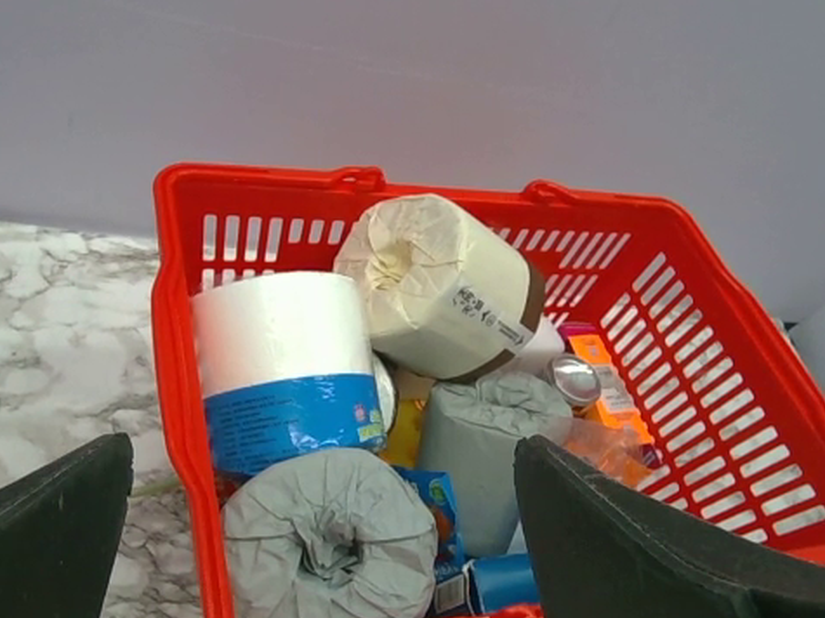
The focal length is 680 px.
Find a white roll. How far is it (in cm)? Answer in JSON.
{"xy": [443, 285], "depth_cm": 42.8}
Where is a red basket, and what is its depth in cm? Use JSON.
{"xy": [235, 221], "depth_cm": 47.9}
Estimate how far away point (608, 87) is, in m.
0.632
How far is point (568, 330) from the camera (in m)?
0.649
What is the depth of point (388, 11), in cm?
55.3
